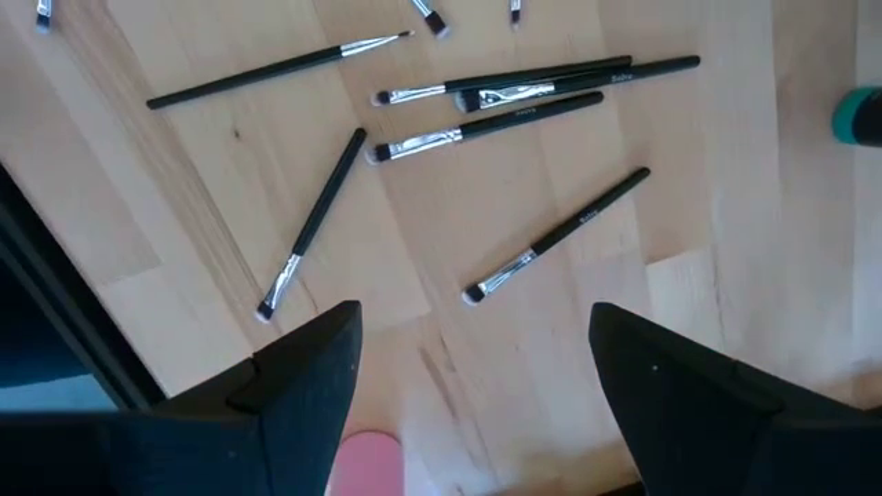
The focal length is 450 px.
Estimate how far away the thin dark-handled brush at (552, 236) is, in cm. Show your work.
Physical span ≈ 13.6 cm
Opposite edges: (464, 301), (645, 168)
Apparent span = √((645 - 464)² + (301 - 168)²) = 225 px
Distance = focal length × physical span / apparent span = 450 × 13.6 / 225 = 27.2 cm
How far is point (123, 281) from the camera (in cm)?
26.8
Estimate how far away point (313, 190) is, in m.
0.26
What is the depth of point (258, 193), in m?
0.26
